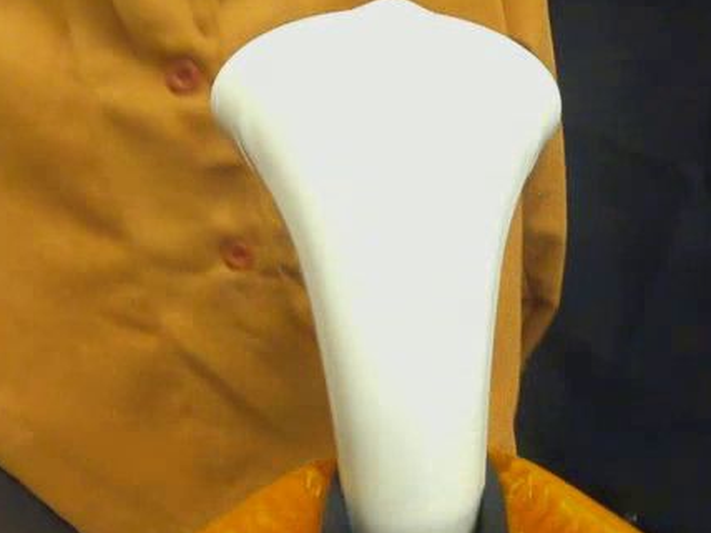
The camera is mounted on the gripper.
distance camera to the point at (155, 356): 26.4 cm.
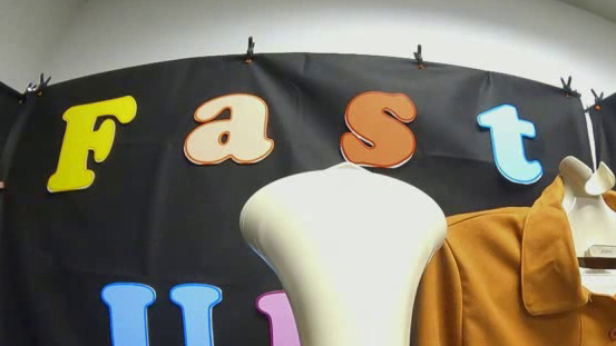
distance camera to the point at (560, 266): 26.7 cm.
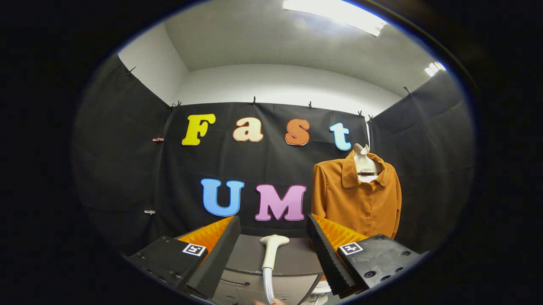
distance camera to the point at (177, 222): 79.7 cm.
